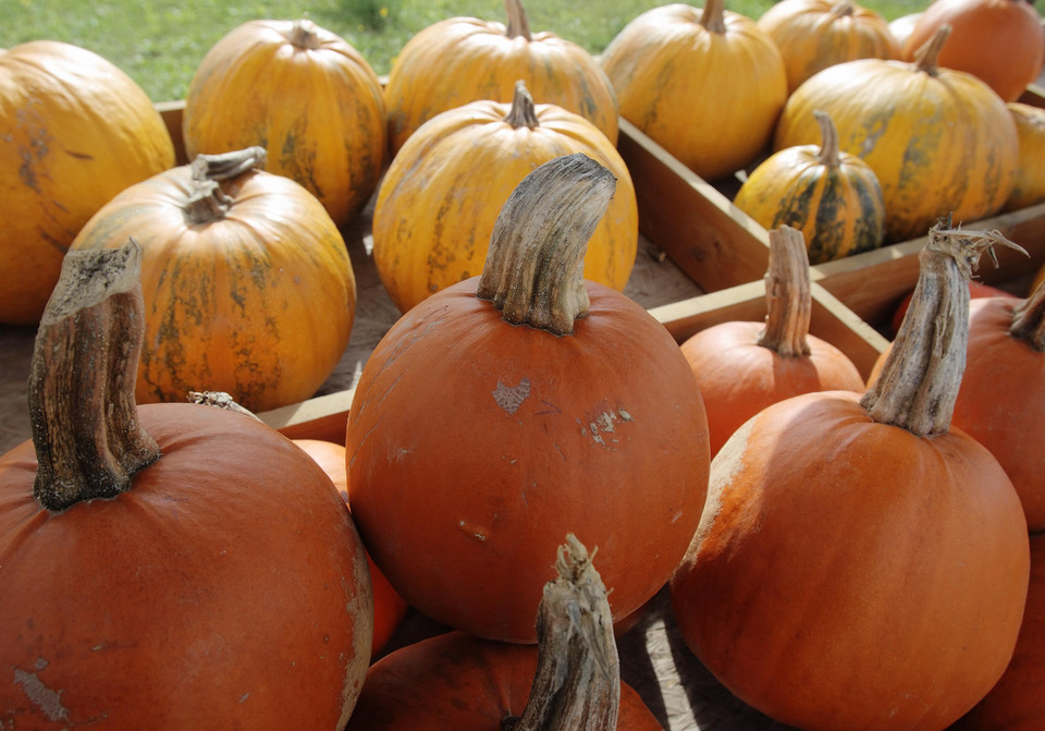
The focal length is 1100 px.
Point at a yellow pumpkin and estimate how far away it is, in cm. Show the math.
Position in the image: (233, 280)
Edge pixels: (157, 175), (314, 393)
Size in pixels = √((314 − 157)² + (393 − 175)²) = 269 px
Actual size ≈ 21.3 cm
Distance from the camera = focal length × actual size / size in pixels = 1100 × 21.3 / 269 = 87.1 cm
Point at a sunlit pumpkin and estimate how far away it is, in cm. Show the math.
Position in the image: (293, 109)
Edge pixels: (206, 55), (382, 166)
Size in pixels = √((382 − 206)² + (166 − 55)²) = 208 px
Actual size ≈ 20.1 cm
Distance from the camera = focal length × actual size / size in pixels = 1100 × 20.1 / 208 = 106.3 cm
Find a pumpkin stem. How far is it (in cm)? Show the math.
Position in the image: (89, 379)
Edge pixels: (78, 501), (100, 251)
Size in pixels = √((100 − 78)² + (501 − 251)²) = 251 px
Actual size ≈ 12.6 cm
Distance from the camera = focal length × actual size / size in pixels = 1100 × 12.6 / 251 = 55.2 cm
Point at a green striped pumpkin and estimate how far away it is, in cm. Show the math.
Position in the image: (913, 135)
Edge pixels: (802, 85), (1013, 183)
Size in pixels = √((1013 − 802)² + (183 − 85)²) = 233 px
Actual size ≈ 24.3 cm
Distance from the camera = focal length × actual size / size in pixels = 1100 × 24.3 / 233 = 114.7 cm
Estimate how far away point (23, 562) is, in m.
0.542
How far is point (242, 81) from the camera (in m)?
1.042
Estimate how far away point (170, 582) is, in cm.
55.0
